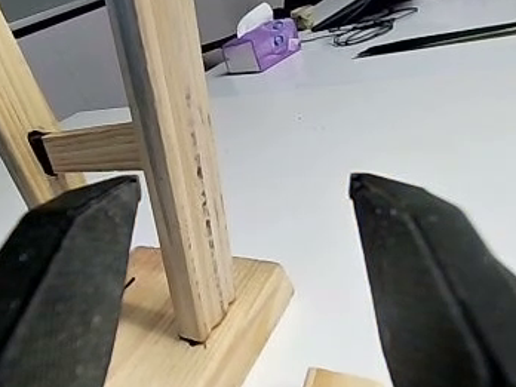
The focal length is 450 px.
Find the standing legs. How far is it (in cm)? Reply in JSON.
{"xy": [165, 98], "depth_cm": 18.5}
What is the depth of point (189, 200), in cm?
20.8
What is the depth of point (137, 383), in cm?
22.9
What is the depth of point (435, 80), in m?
0.497
